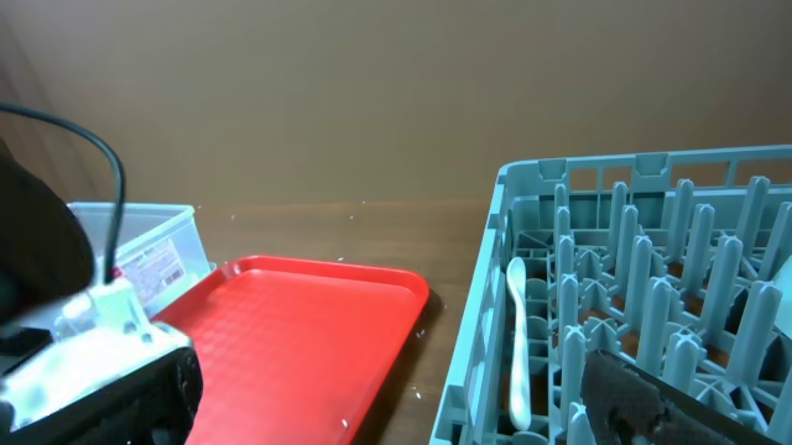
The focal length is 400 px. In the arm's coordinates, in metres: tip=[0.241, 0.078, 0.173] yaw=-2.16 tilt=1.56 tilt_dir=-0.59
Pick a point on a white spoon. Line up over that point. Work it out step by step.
White spoon: pixel (515, 272)
Where the gripper would land: below the image
Offset right in the image: about 0.084 m
Offset up in the image: about 0.226 m
Image right, in the arm's axes = (cos(yaw), sin(yaw)) = (cos(-2.16), sin(-2.16)) = (-0.556, -0.831)
Image up, in the arm's axes = (-sin(yaw), cos(yaw)) = (0.831, -0.556)
Move = offset right * image right + offset up * image up = 0.084 * (-0.556, -0.831) + 0.226 * (0.831, -0.556) = (0.141, -0.195) m
Goal = tip + move = (0.241, 0.078) + (0.141, -0.195) = (0.382, -0.117) m
Length of the move = sqrt(0.141^2 + (-0.195)^2) = 0.241 m
Already lined up (within 0.02 m)? 0.241 >= 0.02, so no
